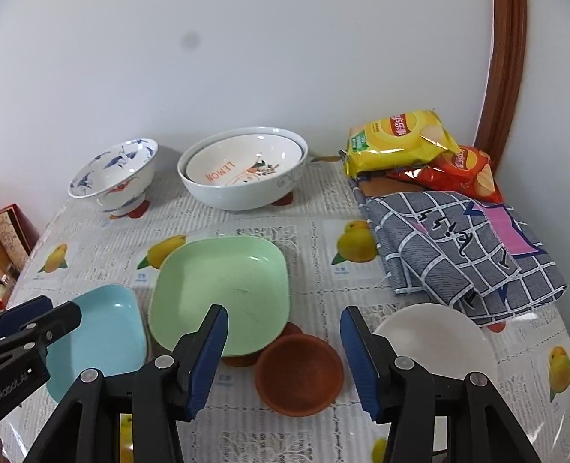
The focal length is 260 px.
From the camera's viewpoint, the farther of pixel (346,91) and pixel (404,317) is pixel (346,91).
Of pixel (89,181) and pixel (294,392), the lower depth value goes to pixel (294,392).
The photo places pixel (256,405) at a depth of 19.3cm.
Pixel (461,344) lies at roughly 17.5cm from the camera.
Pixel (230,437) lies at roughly 17.1cm from the camera.
